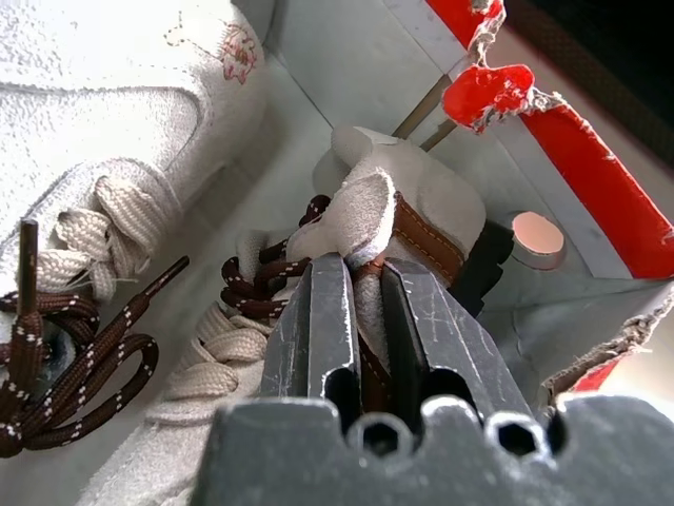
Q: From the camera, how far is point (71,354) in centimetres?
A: 9.4 cm
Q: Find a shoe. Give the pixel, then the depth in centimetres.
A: (394,205), 10.2 cm
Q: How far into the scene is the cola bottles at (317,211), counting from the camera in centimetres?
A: I can't tell, because I don't see any cola bottles.
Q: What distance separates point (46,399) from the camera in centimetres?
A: 8.7 cm
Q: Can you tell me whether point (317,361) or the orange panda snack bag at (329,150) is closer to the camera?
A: I can't answer that: there isn't an orange panda snack bag in the photo.
